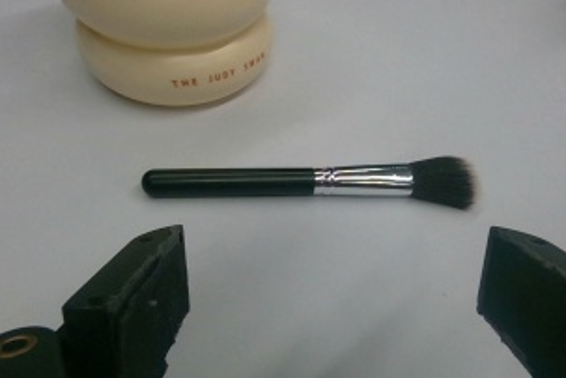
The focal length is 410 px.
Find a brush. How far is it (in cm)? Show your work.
Pixel: (434, 180)
Endpoints: (148, 171), (473, 183)
Span in the image = √((473 − 148)² + (183 − 171)²) = 325 px
True span ≈ 14.8 cm
Depth = focal length × true span ÷ span in the image = 410 × 14.8 ÷ 325 = 18.7 cm
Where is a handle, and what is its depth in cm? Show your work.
Pixel: (183, 182)
Endpoints: (142, 183), (312, 183)
Span in the image = 312 − 142 = 170 px
True span ≈ 7.3 cm
Depth = focal length × true span ÷ span in the image = 410 × 7.3 ÷ 170 = 17.6 cm
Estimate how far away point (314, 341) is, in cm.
14.9
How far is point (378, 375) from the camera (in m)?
0.14
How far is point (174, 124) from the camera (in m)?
0.20
